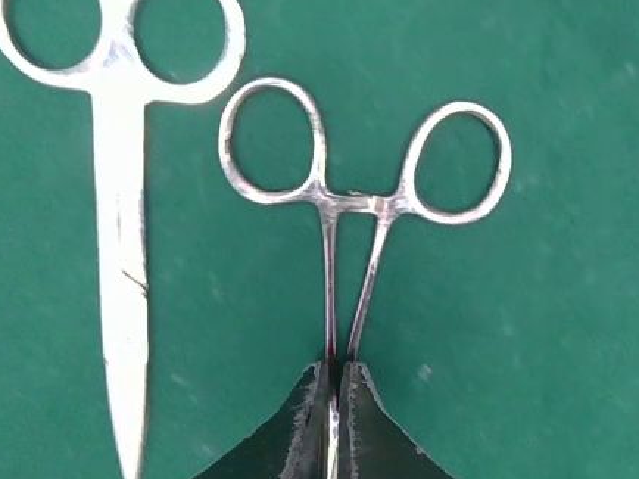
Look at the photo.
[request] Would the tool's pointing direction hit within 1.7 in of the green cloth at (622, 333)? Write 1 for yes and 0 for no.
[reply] 0
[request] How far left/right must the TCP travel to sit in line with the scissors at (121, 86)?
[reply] Left: 46 mm
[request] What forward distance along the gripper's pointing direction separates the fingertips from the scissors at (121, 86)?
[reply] Approximately 33 mm
